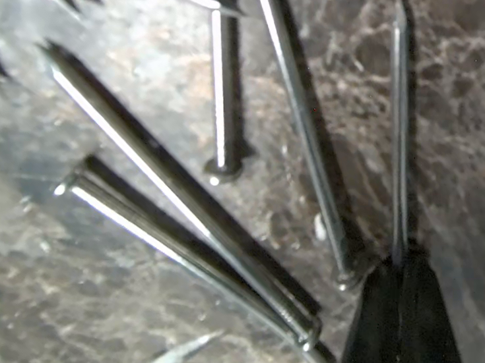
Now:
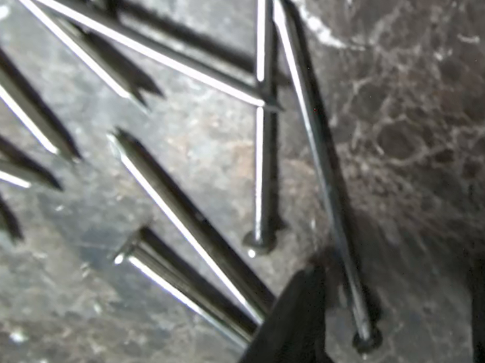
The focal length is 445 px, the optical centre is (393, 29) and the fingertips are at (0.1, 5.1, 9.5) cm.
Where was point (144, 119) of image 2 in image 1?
[79, 29]
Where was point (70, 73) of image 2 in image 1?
out of view
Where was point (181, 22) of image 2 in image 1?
out of view
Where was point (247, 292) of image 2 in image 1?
[213, 225]
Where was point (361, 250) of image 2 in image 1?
[339, 178]
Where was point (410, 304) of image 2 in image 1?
[394, 235]
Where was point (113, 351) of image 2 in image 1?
[67, 291]
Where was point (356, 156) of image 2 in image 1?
[332, 72]
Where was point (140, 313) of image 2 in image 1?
[95, 250]
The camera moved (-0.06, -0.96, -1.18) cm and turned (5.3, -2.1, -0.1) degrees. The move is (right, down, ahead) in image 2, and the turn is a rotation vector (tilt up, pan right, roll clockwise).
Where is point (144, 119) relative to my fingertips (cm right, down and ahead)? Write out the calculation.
Same point in image 1: (79, 29)
Lens distortion: small, but non-square pixels can throw off triangulation
Estimated depth: about 8.7 cm
Right of the camera: about -4.8 cm
Down from the camera: about 1.6 cm
From the fingertips = (right, down, depth) - fingertips = (-4.8, 1.6, 8.7) - (0.1, 5.1, 9.5) = (-4.9, -3.5, -0.8) cm
Between the fingers? no
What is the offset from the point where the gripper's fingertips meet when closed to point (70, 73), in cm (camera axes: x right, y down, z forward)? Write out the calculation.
Same point in image 1: out of view, so can't triangulate
Estimated depth: about 8.4 cm
Right of the camera = (x - centre x) * depth / focal length = (70 - 393) * 8.4 / 445 = -6.1 cm
Down from the camera = (y - centre y) * depth / focal length = (73 - 29) * 8.4 / 445 = 0.8 cm
From the fingertips = (right, down, depth) - fingertips = (-6.1, 0.8, 8.4) - (0.1, 5.1, 9.5) = (-6.2, -4.3, -1.1) cm
Between the fingers? no
